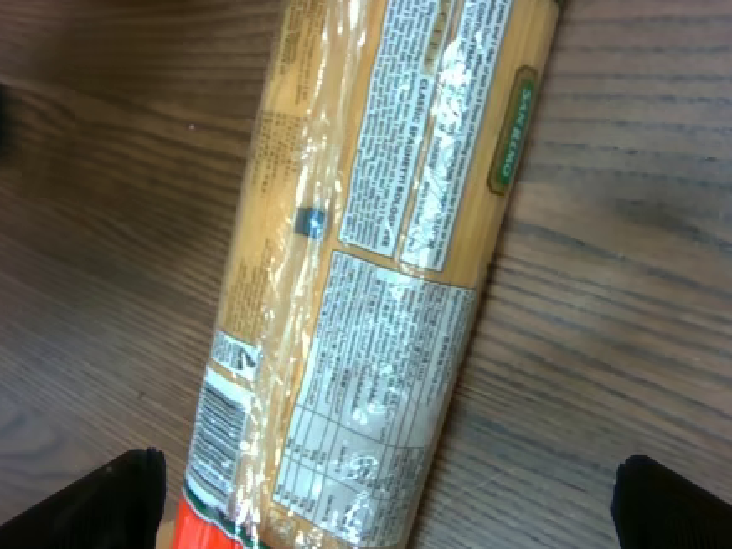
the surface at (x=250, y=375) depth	17 centimeters
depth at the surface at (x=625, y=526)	9 centimeters
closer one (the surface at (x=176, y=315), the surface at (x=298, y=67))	the surface at (x=298, y=67)
